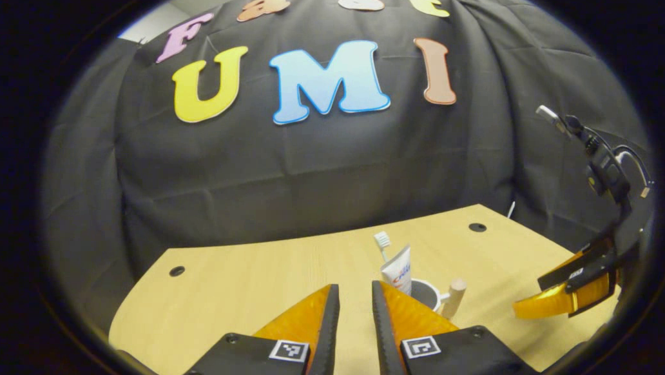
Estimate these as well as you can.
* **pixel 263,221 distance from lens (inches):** 28
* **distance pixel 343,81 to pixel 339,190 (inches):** 17
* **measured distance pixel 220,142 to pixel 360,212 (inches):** 23
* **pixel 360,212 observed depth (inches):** 28
